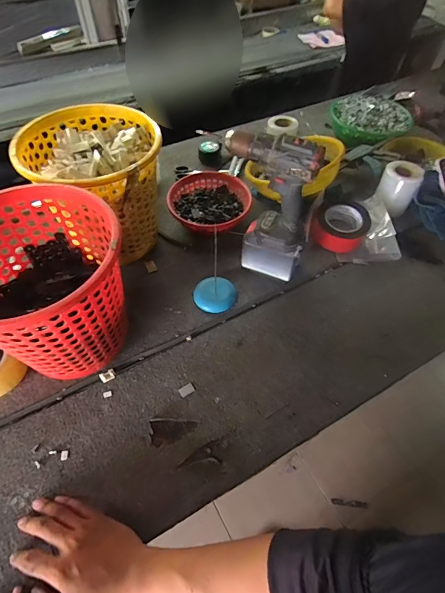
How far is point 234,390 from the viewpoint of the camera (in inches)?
23.63

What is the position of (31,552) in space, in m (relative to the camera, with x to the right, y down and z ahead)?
(-0.240, 0.323, 0.428)

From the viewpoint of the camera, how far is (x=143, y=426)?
1.841 ft

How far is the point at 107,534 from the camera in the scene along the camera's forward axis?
0.44 m

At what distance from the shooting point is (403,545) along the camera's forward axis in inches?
12.00

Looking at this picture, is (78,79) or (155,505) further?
(78,79)

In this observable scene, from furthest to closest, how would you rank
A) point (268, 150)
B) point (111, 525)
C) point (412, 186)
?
point (412, 186) → point (268, 150) → point (111, 525)

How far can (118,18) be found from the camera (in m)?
1.38

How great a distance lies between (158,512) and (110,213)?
429mm

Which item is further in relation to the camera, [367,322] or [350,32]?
[350,32]

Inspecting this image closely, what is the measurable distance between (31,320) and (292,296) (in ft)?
1.60

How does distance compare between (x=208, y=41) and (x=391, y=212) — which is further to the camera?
(x=208, y=41)

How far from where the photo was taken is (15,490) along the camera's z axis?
1.650 feet

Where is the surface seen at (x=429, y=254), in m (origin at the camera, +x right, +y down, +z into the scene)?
(0.478, -0.097, 0.784)

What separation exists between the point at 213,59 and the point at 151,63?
10.98 inches

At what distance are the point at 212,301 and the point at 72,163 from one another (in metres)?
0.36

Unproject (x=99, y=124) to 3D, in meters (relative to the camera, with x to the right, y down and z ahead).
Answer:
(-0.246, -0.345, 0.681)

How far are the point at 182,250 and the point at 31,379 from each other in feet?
1.28

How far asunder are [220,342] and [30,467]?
14.32 inches

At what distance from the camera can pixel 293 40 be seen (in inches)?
63.28

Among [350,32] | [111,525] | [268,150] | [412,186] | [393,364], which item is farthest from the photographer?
[350,32]

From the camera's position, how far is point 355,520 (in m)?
1.36

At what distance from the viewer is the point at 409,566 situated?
29.1cm
